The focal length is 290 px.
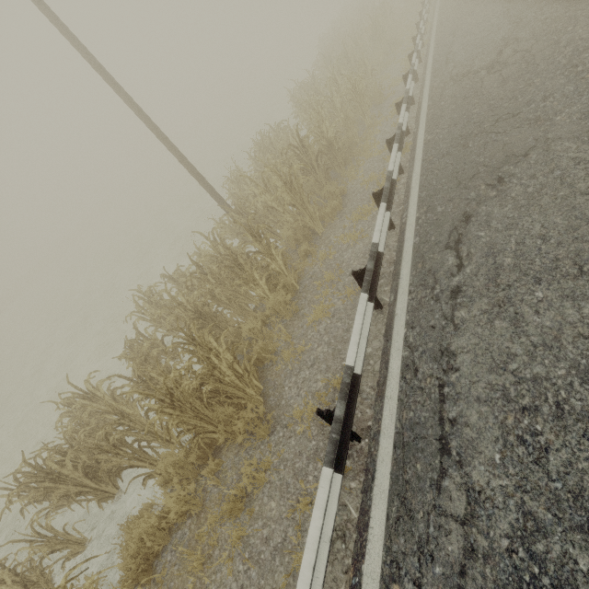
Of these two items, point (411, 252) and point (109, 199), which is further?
point (109, 199)

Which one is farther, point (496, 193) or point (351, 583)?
point (496, 193)

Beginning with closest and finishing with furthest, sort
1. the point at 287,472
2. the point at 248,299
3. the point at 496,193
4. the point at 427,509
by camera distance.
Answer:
the point at 427,509, the point at 287,472, the point at 496,193, the point at 248,299

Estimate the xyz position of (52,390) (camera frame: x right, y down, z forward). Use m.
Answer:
(-10.22, 4.07, 12.45)

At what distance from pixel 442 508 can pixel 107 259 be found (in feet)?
101

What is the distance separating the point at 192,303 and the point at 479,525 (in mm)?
6032

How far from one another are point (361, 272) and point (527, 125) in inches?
174

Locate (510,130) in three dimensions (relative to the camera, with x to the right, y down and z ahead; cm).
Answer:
(406, -309, 555)

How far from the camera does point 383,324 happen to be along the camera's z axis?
4.55 meters

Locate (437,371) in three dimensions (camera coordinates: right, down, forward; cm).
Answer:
(170, 91, 350)

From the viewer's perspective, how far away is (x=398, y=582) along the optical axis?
256 centimetres

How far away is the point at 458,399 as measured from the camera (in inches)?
125

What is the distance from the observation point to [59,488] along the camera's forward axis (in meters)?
5.18

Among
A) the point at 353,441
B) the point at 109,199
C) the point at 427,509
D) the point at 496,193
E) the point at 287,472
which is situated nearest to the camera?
the point at 427,509

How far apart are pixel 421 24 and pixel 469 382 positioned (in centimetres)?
1437

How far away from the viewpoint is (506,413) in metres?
2.86

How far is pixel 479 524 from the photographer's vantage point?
8.17 ft

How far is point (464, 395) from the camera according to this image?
10.4ft

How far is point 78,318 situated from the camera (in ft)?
60.0

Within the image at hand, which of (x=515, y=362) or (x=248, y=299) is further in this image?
(x=248, y=299)

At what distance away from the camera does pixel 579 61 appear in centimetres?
569

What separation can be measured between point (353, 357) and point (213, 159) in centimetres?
3022
